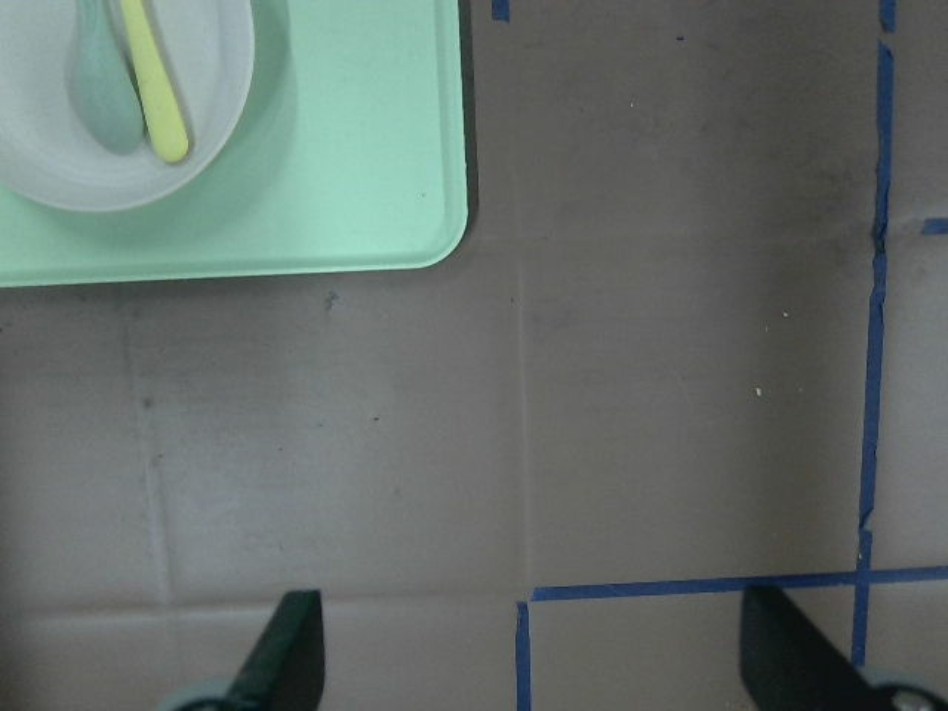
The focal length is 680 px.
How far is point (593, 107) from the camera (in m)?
0.425
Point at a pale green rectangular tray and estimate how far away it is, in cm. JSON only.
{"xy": [341, 174], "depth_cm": 42.8}
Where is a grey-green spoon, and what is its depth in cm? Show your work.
Location: (104, 89)
Edges: (71, 86), (128, 69)
Apparent size = sqrt((128 - 71)**2 + (86 - 69)**2) = 59 px
Actual size ~ 3.8 cm
Distance = focal length * actual size / apparent size = 680 * 3.8 / 59 = 43.8 cm
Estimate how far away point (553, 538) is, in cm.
47.1
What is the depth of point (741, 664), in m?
0.146
